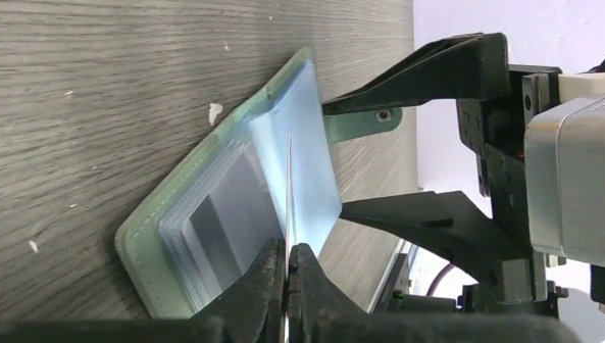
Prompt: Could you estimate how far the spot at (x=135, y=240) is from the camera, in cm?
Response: That's 12.1 cm.

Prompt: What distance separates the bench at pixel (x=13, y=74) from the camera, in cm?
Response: That's 9.3 cm.

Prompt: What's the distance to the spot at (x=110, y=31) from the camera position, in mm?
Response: Depth: 118 mm.

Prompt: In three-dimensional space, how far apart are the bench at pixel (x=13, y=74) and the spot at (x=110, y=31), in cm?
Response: It comes to 3.2 cm.

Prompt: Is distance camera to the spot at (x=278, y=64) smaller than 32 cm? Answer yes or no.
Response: yes

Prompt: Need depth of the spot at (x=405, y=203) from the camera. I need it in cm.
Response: Its depth is about 25.2 cm.

